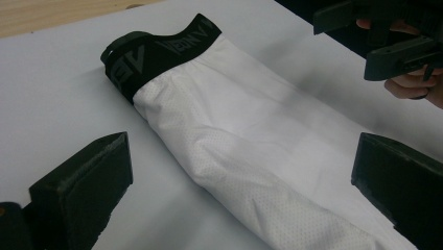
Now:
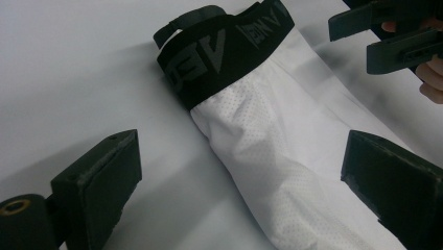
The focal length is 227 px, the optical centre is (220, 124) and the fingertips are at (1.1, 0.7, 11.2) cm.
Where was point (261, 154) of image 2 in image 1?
[178, 121]
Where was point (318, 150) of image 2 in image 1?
[243, 121]
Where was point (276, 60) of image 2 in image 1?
[201, 61]
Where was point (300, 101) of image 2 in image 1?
[226, 88]
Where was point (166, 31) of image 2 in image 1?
[105, 54]
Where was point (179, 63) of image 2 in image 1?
[115, 72]
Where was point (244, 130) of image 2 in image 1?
[161, 106]
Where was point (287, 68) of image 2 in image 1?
[213, 65]
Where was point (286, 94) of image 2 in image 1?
[211, 83]
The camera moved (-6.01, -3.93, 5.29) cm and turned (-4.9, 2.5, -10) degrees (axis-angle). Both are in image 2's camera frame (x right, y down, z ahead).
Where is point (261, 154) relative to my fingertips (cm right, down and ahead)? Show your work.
In image 1: (178, 121)
Lens distortion: small
With the camera's turn undone = (178, 121) rotated by (4.9, -2.5, 10) degrees = (170, 93)
Parallax in x = 170 - 261 = -91 px
Pixels from centre = 170 - 220 = -50 px
Depth = (focal length * move right - pixels from centre * move ahead) / parallax = (227 * (-6.01) - (-50) * 5.29) / (-91) = (-1364.27 - (-264.5)) / (-91) = -1099.77 / (-91) = 12.1 cm
Right of the camera = (x - centre x) * depth / focal length = (261 - 220) * 12.1 / 227 = 2.2 cm
Down from the camera = (y - centre y) * depth / focal length = (154 - 124) * 12.1 / 227 = 1.6 cm
From the fingertips = (right, down, depth) - fingertips = (2.2, 1.6, 12.1) - (1.1, 0.7, 11.2) = (1.1, 0.9, 0.9) cm
Between the fingers? maybe
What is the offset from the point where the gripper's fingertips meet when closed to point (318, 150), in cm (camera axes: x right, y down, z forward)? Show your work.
In image 1: (243, 121)
Lens distortion: small
With the camera's turn undone = (243, 121) rotated by (4.9, -2.5, 10) degrees = (235, 105)
Parallax in x = 235 - 318 = -83 px
Pixels from centre = 235 - 220 = 15 px
Depth = (focal length * move right - pixels from centre * move ahead) / parallax = (227 * (-6.01) - 15 * 5.29) / (-83) = (-1364.27 - 79.35) / (-83) = -1443.62 / (-83) = 17.4 cm
Right of the camera = (x - centre x) * depth / focal length = (318 - 220) * 17.4 / 227 = 7.5 cm
Down from the camera = (y - centre y) * depth / focal length = (150 - 124) * 17.4 / 227 = 2.0 cm
From the fingertips = (right, down, depth) - fingertips = (7.5, 2.0, 17.4) - (1.1, 0.7, 11.2) = (6.4, 1.3, 6.2) cm
Between the fingers? no
